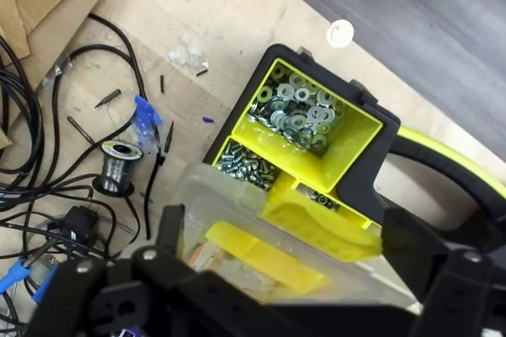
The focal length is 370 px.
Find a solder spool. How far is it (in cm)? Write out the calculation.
Position in the image: (122, 154)
Opposite edges: (110, 195), (124, 141)
Apparent size = sqrt((124 - 110)^2 + (195 - 141)^2) = 56 px
Physical size ≈ 7.2 cm
Depth = focal length * physical size / apparent size = 370 * 7.2 / 56 = 47.6 cm
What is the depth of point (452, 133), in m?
0.41
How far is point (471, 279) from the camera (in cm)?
10.0
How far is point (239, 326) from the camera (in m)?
0.08
